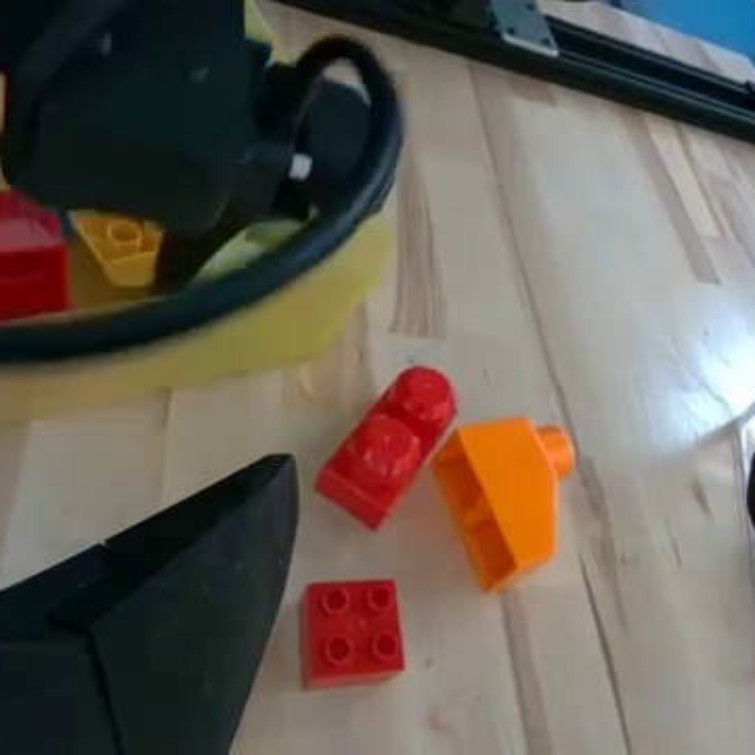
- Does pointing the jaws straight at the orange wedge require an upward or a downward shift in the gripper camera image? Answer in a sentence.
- Move the hand down.
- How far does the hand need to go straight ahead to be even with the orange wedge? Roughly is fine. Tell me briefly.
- 0.14 m.
